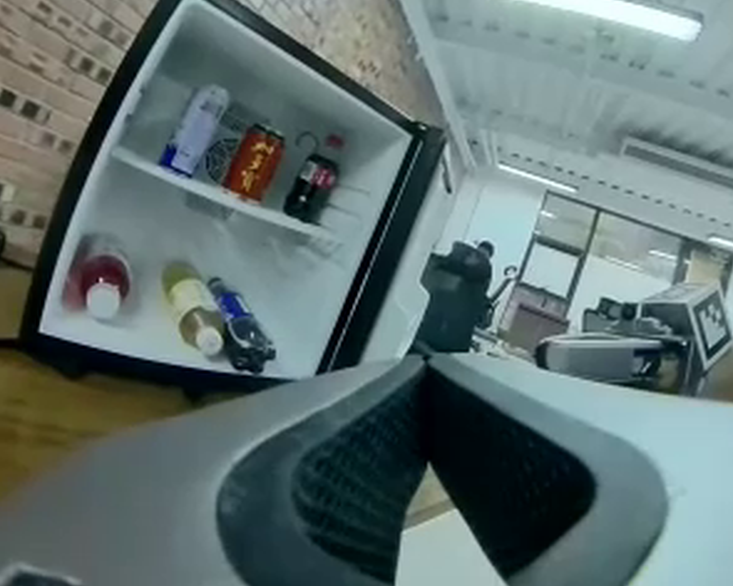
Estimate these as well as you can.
The z-distance from the camera to the point at (547, 172) is 3.99 metres.
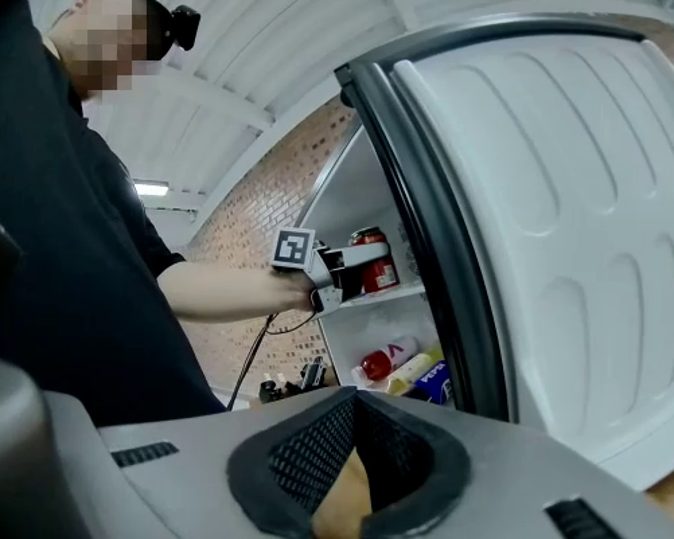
The z-distance from the camera to the point at (302, 180) is 1.63 metres.
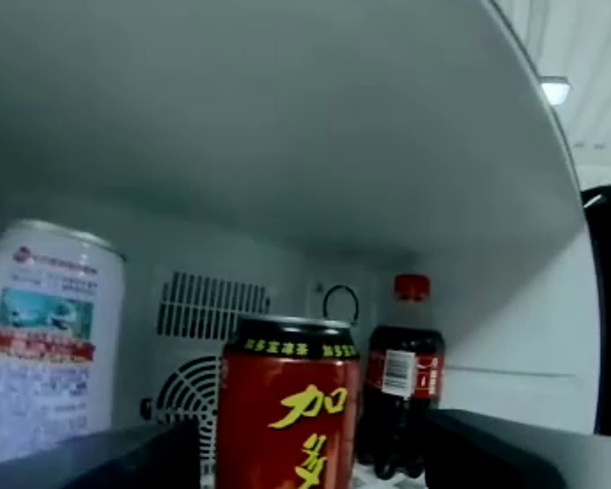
The z-distance from the camera to the point at (73, 264) is 0.07 metres.
